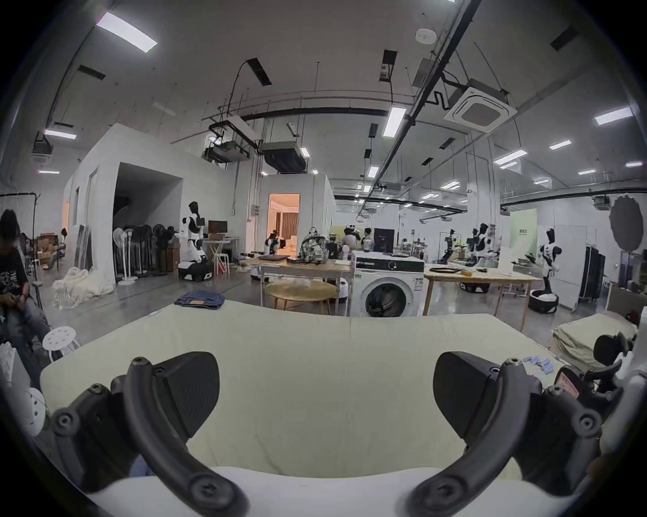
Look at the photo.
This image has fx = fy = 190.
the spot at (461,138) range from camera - 521.0cm.
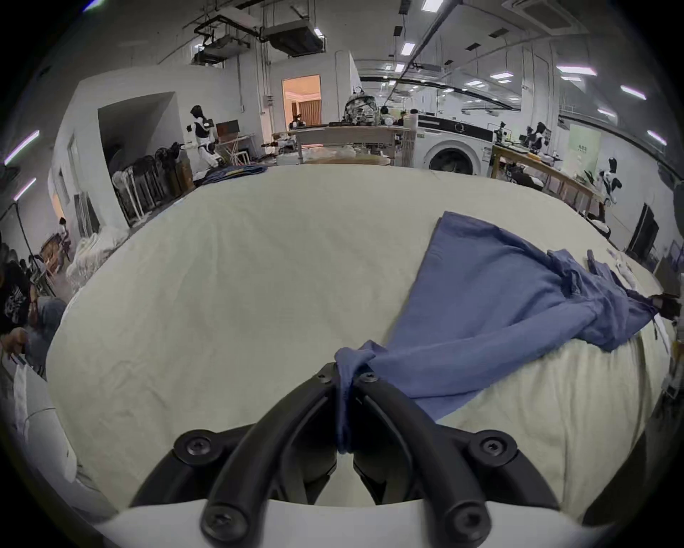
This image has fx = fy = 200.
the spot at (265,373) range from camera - 16.5cm.
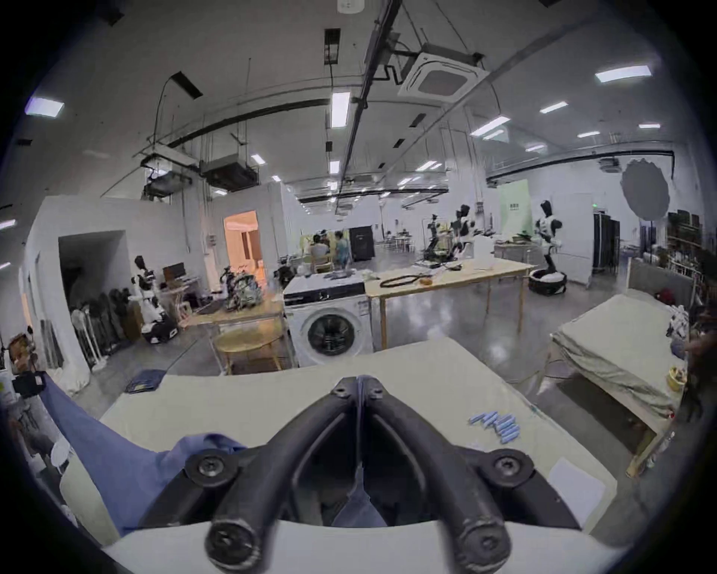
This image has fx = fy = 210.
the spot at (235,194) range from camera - 533.6cm.
